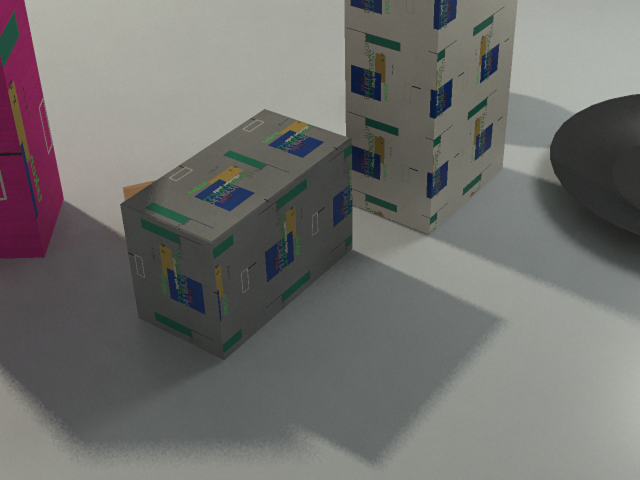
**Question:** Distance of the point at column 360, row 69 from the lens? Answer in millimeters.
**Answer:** 616 millimetres.

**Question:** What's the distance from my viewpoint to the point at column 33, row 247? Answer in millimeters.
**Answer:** 634 millimetres.

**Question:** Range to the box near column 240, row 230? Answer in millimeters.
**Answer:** 532 millimetres.

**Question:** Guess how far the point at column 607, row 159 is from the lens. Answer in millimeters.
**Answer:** 703 millimetres.

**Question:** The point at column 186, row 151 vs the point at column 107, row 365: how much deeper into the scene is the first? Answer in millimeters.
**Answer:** 176 millimetres.

